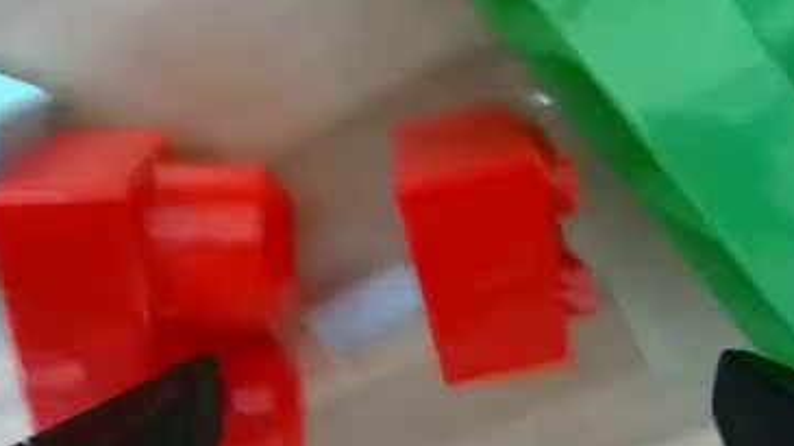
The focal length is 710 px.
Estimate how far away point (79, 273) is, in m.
0.096
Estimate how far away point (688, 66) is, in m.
0.081
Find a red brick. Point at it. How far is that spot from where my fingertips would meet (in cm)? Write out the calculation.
Where the fingertips would meet: at (475, 380), depth ≈ 11.0 cm
Red brick: at (475, 249), depth ≈ 9.2 cm
Forward = object depth - fingertip depth = 9.2 - 11.0 = -1.8 cm
Right of the fingertips ≈ -0.2 cm
Down from the fingertips ≈ -2.0 cm
Distance = sqrt(forward^2 + right^2 + down^2) = sqrt((-1.8)^2 + (-0.2)^2 + (-2.0)^2) = 2.7 cm
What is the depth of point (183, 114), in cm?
12.0
